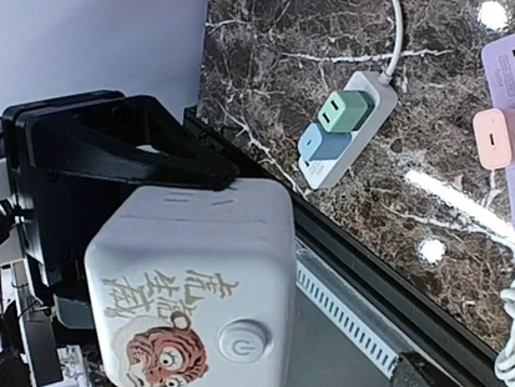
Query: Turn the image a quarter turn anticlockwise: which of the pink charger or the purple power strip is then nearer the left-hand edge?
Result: the purple power strip
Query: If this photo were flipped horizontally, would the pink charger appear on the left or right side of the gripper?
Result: left
